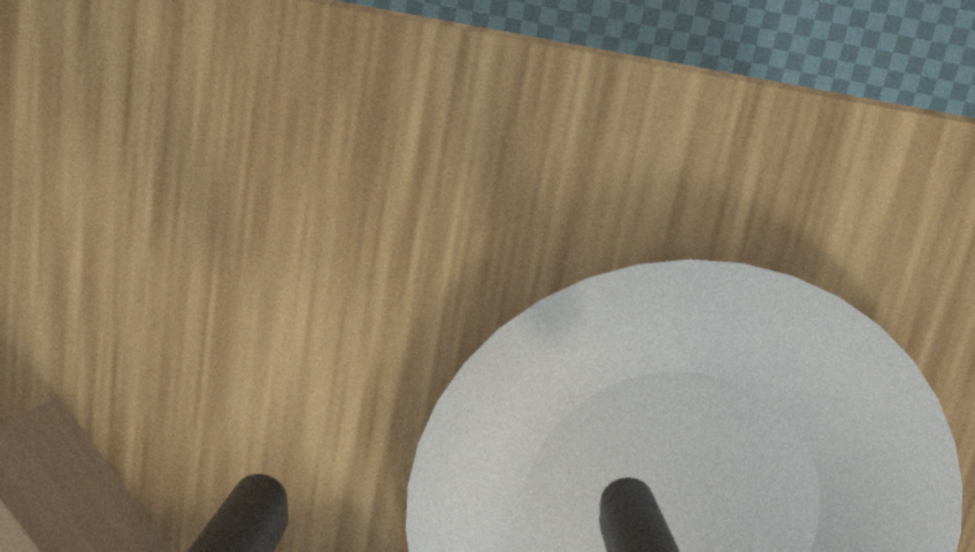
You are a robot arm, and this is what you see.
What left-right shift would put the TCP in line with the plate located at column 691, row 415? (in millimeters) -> right: 71
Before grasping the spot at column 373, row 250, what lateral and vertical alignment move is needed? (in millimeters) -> left: 23, then up: 54
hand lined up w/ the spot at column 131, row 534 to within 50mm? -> no
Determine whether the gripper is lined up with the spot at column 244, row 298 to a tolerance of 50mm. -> no
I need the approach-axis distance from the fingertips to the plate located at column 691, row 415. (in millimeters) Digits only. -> 41
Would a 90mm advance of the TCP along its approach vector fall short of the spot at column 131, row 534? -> no
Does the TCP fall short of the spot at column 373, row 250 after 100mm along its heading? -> no
